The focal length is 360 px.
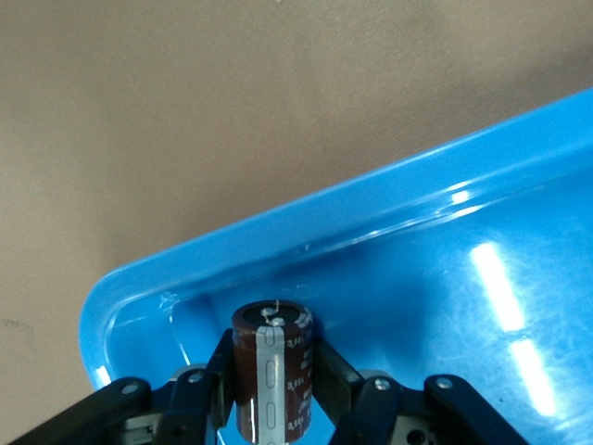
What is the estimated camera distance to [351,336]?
0.474 feet

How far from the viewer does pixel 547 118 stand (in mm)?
89

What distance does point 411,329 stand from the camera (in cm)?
13.8

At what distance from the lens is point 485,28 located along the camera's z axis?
0.117 m

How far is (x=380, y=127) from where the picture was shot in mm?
130

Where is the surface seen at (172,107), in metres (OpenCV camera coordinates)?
(-0.052, -0.049, 0.148)

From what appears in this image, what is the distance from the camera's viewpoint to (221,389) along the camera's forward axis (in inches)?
4.73

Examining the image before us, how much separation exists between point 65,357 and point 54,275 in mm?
45

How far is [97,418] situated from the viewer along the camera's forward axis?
96mm

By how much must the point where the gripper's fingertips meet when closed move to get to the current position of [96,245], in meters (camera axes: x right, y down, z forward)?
(-0.086, -0.053, 0.005)

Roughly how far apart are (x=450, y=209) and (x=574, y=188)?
0.039 m

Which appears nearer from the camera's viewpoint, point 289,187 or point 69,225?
point 289,187

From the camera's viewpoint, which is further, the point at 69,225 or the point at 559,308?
the point at 69,225

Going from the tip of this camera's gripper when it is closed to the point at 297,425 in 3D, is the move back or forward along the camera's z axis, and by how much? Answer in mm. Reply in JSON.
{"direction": "back", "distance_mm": 31}

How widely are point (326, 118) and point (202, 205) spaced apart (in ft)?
0.207

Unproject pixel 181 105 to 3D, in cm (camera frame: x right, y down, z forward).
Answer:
(-4.8, -5.0, 14.7)

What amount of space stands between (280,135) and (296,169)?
0.014 m

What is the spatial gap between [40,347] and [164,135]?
138 mm

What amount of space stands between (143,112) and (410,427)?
15.2 centimetres

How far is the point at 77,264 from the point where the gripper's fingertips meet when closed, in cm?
10.8

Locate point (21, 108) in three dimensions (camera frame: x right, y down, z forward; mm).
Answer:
(-129, -55, 165)

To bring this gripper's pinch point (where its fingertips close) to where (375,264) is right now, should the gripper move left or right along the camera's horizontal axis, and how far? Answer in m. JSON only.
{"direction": "right", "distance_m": 0.039}

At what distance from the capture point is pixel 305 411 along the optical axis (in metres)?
0.135

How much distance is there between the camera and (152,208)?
15.8 centimetres

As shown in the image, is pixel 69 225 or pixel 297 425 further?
pixel 69 225
